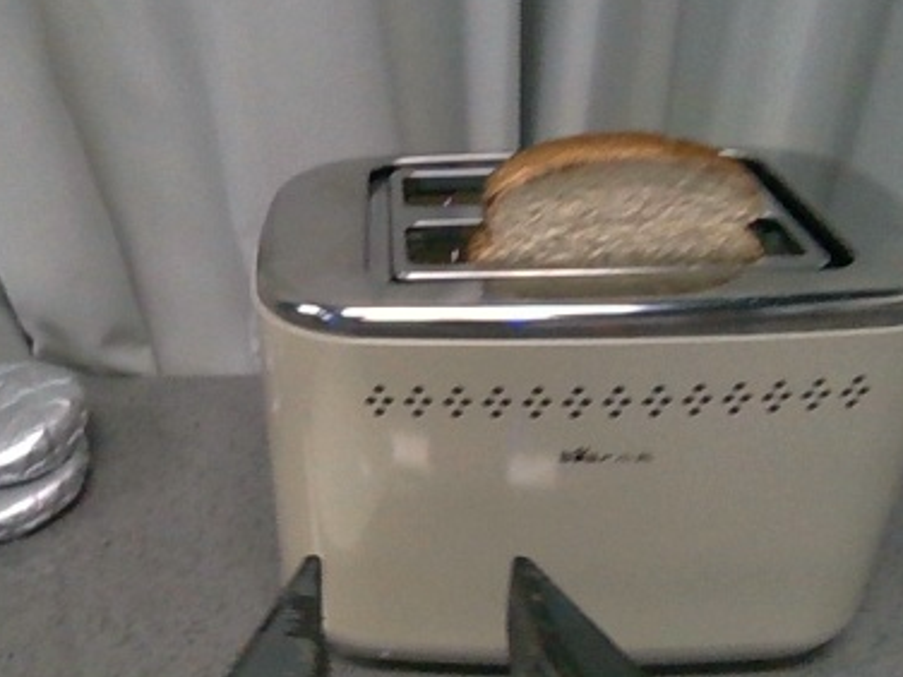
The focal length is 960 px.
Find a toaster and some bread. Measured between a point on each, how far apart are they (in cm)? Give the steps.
Toaster: pixel (685, 438), depth ≈ 33.0 cm
Bread: pixel (628, 198), depth ≈ 33.0 cm
Gap in the image plane ≈ 8.6 cm
Depth gap = 33.0 − 33.0 = 0.0 cm
Straight-line distance = √(gap in the image plane² + depth gap²) = √(8.6² + 0.0²) = 8.6 cm
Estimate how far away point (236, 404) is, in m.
0.593
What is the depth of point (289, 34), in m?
0.496
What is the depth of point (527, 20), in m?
0.529
